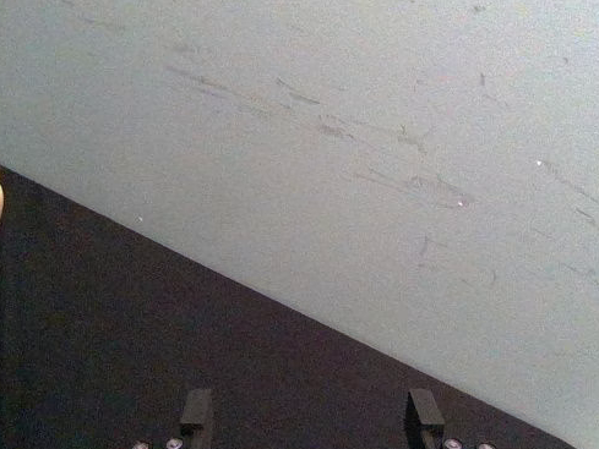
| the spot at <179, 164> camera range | 44.4 centimetres |
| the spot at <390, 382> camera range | 39.9 centimetres |
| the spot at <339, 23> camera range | 37.2 centimetres |
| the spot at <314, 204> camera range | 42.1 centimetres |
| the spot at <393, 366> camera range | 41.5 centimetres |
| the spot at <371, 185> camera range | 40.3 centimetres |
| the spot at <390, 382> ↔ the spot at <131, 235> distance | 26.7 centimetres |
